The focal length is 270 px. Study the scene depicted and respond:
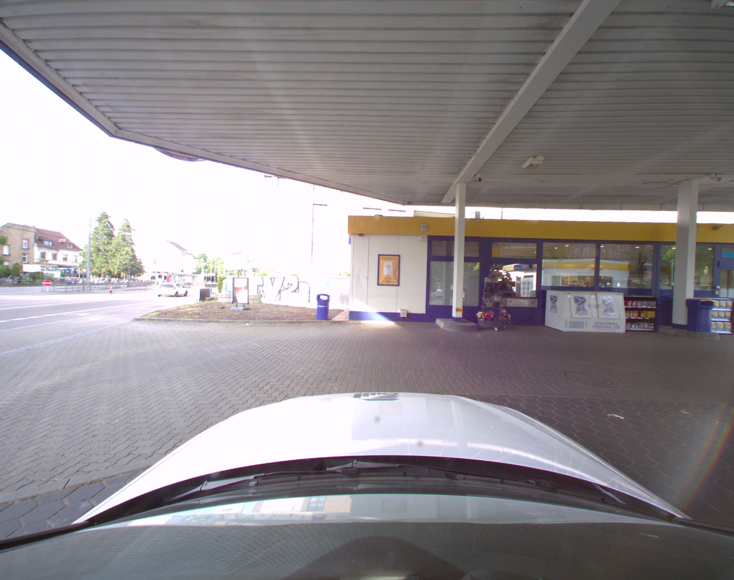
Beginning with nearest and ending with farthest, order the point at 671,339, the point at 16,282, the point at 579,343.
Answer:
the point at 579,343 < the point at 671,339 < the point at 16,282

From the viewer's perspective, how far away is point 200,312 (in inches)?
473

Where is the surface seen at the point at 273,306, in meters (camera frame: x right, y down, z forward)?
(-5.70, 1.05, 15.82)

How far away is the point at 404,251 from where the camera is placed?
368 inches

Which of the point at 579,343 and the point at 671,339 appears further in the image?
the point at 671,339

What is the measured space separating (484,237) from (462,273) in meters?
1.78

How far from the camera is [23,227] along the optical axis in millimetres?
59552

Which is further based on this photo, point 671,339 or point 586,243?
point 586,243

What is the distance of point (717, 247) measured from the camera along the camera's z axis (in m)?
9.01

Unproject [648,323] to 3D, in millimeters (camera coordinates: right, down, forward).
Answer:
(8669, 1089, 8633)

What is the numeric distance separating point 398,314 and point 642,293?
7928 millimetres

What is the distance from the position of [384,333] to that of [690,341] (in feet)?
26.4

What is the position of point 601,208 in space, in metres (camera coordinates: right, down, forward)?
(8.84, -3.03, 10.56)

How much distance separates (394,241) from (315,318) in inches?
158

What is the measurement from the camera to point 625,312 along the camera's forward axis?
867 cm

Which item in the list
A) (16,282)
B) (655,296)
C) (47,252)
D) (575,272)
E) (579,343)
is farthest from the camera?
(47,252)

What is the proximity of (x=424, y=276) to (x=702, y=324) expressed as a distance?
25.8 feet

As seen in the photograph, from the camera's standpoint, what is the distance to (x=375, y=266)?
9.37m

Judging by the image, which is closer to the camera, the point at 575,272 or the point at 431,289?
the point at 431,289

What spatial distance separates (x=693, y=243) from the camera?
29.7 ft

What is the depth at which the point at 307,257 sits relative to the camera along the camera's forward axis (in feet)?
129

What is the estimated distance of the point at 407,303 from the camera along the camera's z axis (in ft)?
30.6

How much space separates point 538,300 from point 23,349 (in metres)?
14.5
